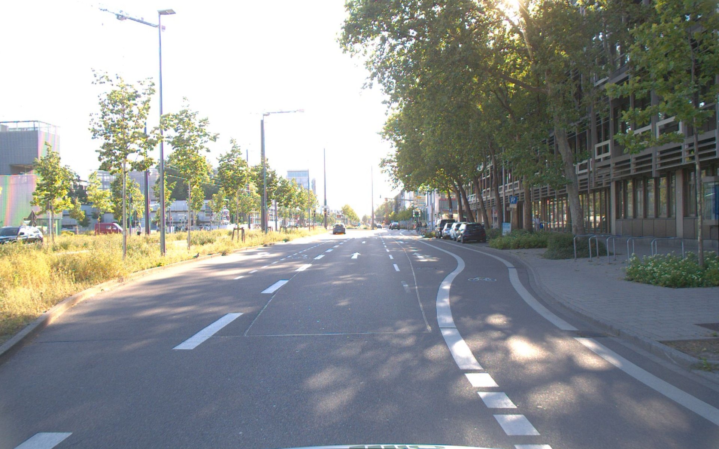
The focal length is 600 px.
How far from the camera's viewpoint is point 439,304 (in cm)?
1164

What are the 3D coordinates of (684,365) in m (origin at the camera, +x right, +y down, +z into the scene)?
(3.55, 1.53, 6.72)

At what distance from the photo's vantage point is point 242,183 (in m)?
35.1

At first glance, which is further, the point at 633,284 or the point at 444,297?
the point at 633,284

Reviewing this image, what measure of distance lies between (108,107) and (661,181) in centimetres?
2664

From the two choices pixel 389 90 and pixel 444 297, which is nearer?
pixel 444 297

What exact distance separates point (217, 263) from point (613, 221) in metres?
23.6

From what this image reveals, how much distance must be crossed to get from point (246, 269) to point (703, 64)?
14.3m

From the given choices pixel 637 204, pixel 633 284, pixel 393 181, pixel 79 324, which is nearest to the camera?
pixel 79 324

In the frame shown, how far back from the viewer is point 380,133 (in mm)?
68882

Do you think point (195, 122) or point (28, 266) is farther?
point (195, 122)

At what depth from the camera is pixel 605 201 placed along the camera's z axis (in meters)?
43.2

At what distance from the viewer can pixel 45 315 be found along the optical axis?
9892 mm

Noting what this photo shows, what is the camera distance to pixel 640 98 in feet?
47.0

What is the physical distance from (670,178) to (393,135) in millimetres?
41411

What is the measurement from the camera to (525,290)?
46.1ft

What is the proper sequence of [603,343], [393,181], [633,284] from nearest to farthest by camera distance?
[603,343], [633,284], [393,181]

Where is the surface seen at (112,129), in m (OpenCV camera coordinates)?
(-7.64, -2.63, 18.29)

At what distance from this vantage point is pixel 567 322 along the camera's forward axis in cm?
969

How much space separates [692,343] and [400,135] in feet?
200

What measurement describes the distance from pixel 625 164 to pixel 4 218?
6138 cm

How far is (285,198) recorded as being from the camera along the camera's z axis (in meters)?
56.9

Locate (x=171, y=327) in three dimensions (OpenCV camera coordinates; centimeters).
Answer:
(-296, 156, 924)
